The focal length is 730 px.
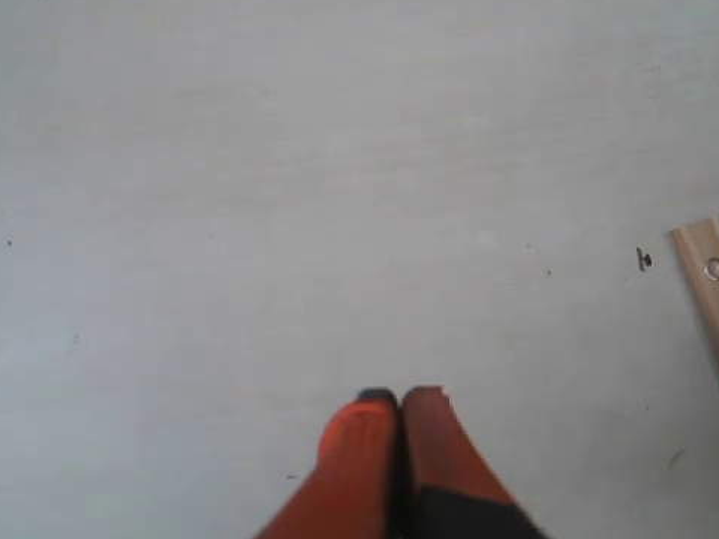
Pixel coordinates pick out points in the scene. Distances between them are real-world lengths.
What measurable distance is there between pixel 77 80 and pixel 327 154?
9.1 cm

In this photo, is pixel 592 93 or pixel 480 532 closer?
pixel 480 532

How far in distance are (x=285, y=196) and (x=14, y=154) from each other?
94 mm

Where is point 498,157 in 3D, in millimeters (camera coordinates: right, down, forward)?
(50, -40, 260)

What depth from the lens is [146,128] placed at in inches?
10.32

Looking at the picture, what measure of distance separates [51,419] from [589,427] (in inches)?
7.05

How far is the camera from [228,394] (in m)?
0.252

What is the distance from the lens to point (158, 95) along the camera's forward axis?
26.3cm

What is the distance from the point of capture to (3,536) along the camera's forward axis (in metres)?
0.248

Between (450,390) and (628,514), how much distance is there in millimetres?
72

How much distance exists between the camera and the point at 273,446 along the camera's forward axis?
0.819 feet

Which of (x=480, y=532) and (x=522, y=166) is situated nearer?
(x=480, y=532)

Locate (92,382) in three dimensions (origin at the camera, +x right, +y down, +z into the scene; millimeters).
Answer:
(-89, 37, 253)

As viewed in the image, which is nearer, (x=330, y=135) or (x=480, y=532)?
(x=480, y=532)

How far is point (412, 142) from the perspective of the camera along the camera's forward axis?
10.27 inches

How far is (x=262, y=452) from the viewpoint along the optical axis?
250mm

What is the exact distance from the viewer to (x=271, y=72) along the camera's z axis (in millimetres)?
264

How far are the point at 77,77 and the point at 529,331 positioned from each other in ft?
0.596

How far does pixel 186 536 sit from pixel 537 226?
156 mm

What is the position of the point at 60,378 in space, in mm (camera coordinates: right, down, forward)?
(-99, 36, 253)

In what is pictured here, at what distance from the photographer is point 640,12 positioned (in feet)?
0.872
